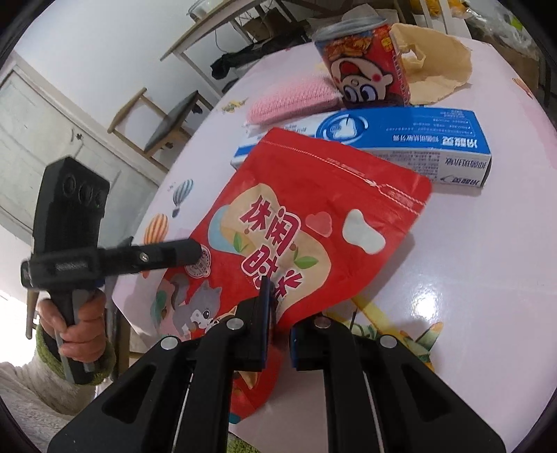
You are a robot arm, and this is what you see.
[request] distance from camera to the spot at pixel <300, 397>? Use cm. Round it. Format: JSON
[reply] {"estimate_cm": 10}
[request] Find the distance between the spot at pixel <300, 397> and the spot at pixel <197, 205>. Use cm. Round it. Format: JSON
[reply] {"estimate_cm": 23}
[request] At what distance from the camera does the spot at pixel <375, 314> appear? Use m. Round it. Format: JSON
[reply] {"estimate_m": 0.11}
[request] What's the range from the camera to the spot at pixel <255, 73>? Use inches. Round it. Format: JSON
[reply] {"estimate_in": 17}
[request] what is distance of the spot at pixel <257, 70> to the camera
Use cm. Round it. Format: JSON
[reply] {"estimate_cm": 43}
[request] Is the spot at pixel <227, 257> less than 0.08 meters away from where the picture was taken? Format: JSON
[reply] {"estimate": false}
